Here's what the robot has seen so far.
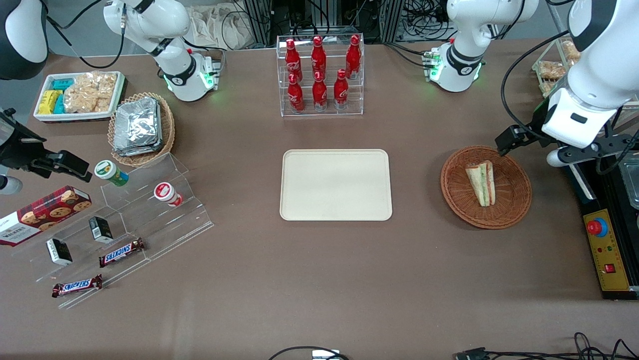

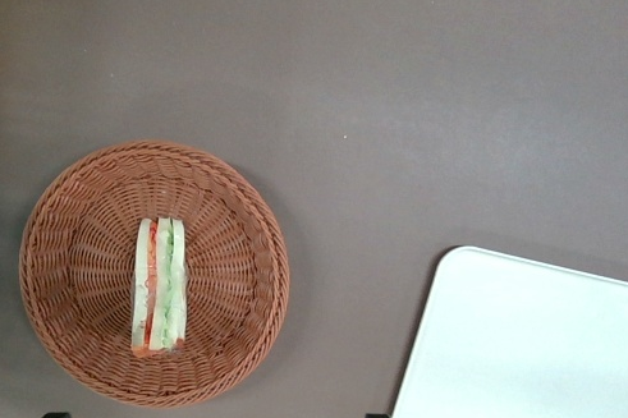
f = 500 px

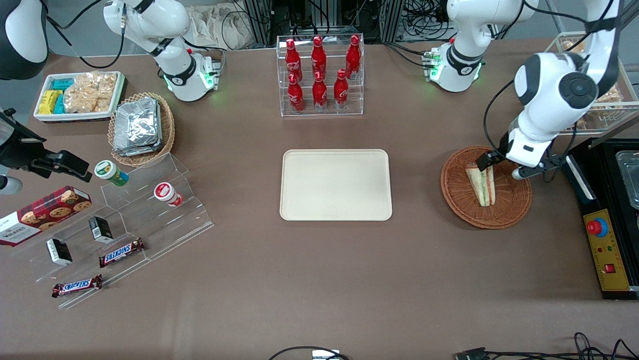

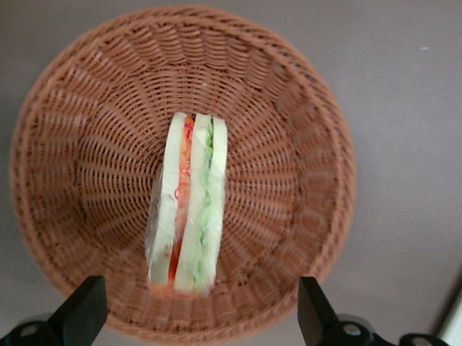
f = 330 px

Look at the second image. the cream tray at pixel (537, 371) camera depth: 590 mm
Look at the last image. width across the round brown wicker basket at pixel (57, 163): 290 mm
